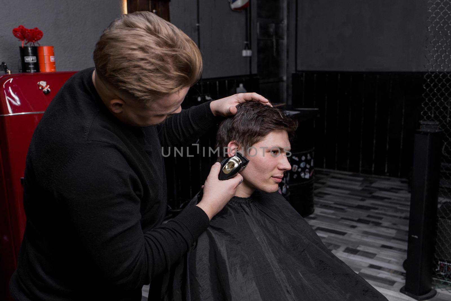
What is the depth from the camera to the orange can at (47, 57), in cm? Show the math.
Edge pixels: (45, 45), (47, 72)
Physical size across the view ≈ 15.5 cm
Apparent size = √((47 − 45)² + (72 − 45)²) = 27 px
Focal length ≈ 410 px
Depth = focal length × physical size ÷ apparent size = 410 × 15.5 ÷ 27 = 235.4 cm
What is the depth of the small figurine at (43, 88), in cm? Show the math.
Edge pixels: (39, 81), (49, 93)
Physical size across the view ≈ 8.2 cm
Apparent size = √((49 − 39)² + (93 − 81)²) = 16 px
Depth = focal length × physical size ÷ apparent size = 410 × 8.2 ÷ 16 = 210.1 cm
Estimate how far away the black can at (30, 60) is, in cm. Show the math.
Edge pixels: (28, 45), (30, 72)
Physical size across the view ≈ 15.0 cm
Apparent size = √((30 − 28)² + (72 − 45)²) = 27 px
Depth = focal length × physical size ÷ apparent size = 410 × 15.0 ÷ 27 = 227.8 cm
